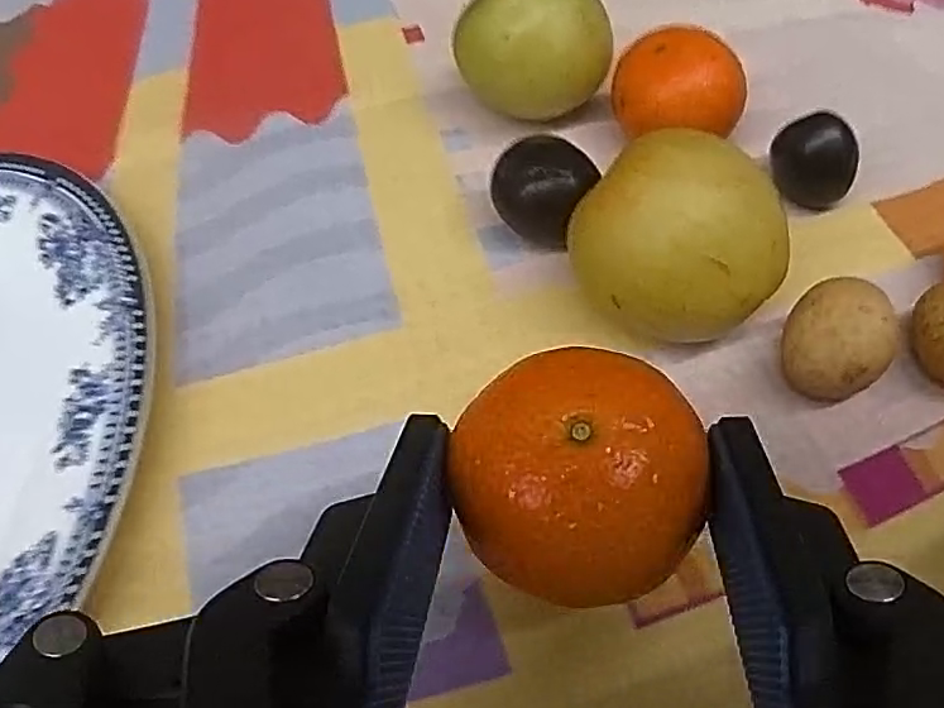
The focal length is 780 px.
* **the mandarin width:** 39 mm
